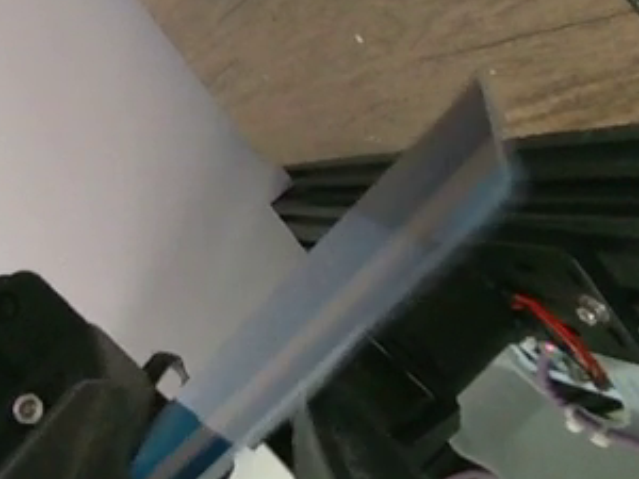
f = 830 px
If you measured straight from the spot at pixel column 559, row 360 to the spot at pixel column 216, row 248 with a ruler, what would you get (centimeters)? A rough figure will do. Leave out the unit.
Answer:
33
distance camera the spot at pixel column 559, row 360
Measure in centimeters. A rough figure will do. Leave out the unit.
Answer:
49
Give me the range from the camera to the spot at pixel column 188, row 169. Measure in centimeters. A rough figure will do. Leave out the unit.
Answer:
72
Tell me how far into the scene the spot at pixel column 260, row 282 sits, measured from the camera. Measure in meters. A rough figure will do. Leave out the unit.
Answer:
0.75
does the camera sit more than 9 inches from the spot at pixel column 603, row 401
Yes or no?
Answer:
Yes.
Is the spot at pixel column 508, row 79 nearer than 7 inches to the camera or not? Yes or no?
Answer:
No.
